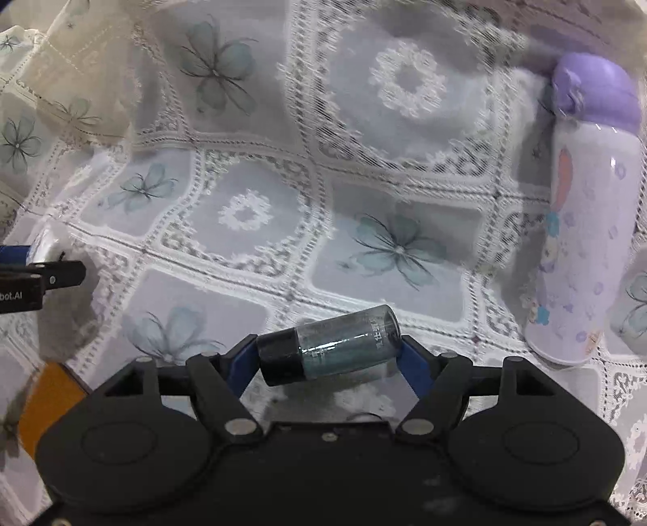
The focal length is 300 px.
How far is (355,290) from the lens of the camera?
0.198 m

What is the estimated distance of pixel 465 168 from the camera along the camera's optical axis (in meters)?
0.162

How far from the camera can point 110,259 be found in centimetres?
20.1

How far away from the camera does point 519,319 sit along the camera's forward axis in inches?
7.29

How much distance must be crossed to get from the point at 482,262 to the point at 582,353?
0.323 ft

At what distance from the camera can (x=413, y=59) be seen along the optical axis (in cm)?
13.7

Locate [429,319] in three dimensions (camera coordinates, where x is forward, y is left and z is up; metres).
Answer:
(0.187, -0.063, -0.034)

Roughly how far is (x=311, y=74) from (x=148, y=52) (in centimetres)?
14.4

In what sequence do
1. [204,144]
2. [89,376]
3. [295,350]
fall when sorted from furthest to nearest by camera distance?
[204,144] > [89,376] > [295,350]

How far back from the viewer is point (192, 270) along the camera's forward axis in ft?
0.669

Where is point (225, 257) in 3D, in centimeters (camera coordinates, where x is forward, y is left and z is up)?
(21.1, 7.8, 0.7)

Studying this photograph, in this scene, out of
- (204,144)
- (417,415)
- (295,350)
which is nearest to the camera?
(417,415)

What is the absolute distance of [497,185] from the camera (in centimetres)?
16.5

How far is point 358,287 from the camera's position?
7.86 inches

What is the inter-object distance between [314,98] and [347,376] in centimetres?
15.8

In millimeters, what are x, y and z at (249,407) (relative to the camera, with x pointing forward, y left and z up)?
(154, 47, -80)

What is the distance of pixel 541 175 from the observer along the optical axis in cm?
15.5

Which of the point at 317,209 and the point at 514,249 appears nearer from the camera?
the point at 514,249

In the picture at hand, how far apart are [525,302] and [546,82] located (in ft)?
0.492

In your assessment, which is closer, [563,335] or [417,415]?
[417,415]

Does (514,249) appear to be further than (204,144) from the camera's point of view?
No

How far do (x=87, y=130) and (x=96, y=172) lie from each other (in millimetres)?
60

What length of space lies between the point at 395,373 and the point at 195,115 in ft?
0.767
